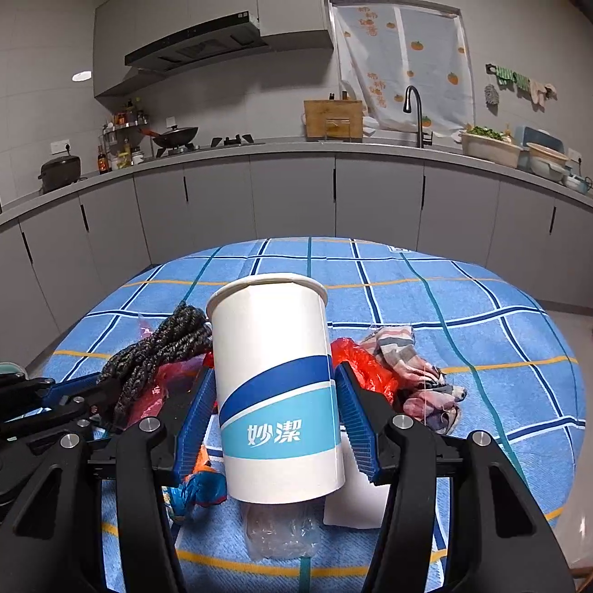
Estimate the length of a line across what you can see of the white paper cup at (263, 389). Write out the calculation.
Actual size ≈ 4.5 cm
Edges: (217, 394), (334, 383)
Size in the image = √((334 - 217)² + (394 - 383)²) = 118 px
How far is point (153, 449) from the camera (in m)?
0.068
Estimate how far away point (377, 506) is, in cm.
10.4
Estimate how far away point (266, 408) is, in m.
0.091
